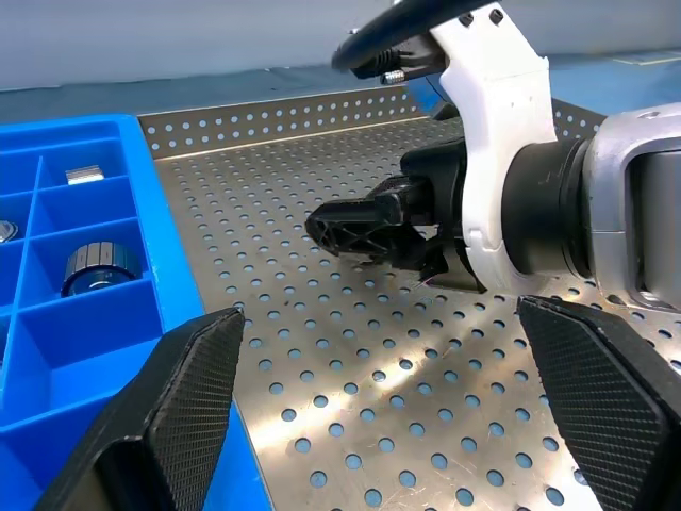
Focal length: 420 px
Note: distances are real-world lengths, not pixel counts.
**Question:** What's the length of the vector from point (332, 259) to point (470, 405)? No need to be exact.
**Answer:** 12 cm

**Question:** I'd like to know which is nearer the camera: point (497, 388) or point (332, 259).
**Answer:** point (497, 388)

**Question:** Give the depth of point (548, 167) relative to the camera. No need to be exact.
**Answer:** 14 cm

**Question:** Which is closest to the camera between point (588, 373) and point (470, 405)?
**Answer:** point (588, 373)

